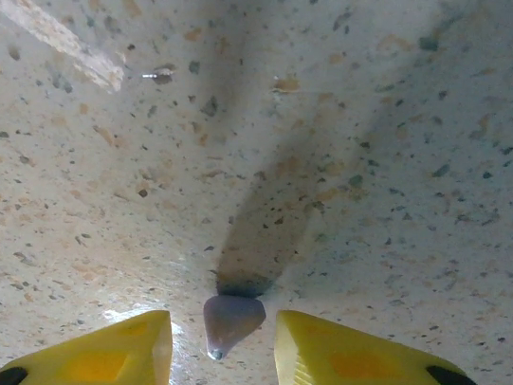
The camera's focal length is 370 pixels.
Q1. 25 millimeters of clearance, enough for the loose earbud? Return a boolean.
A1. True

Q2. What distance is the loose earbud from the camera at? Roughly is fine. Use a full sentence.
A2. The camera sees the loose earbud at a depth of 91 millimeters.

